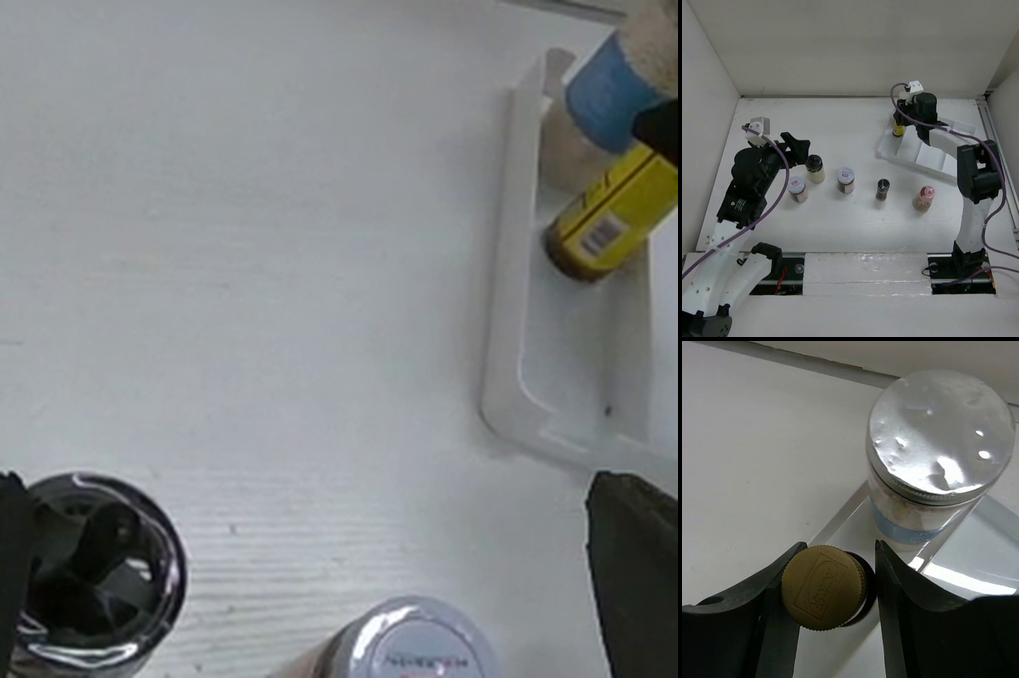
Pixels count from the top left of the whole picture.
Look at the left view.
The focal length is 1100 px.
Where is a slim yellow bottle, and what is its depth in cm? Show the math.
Pixel: (615, 214)
Edge pixels: (587, 191), (643, 242)
Size in the image = √((643 - 587)² + (242 - 191)²) = 76 px
True size ≈ 4.1 cm
Depth = focal length · true size / size in the image = 1100 · 4.1 / 76 = 59.3 cm
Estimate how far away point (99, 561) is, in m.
0.32
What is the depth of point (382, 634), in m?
0.37
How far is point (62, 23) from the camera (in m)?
0.55
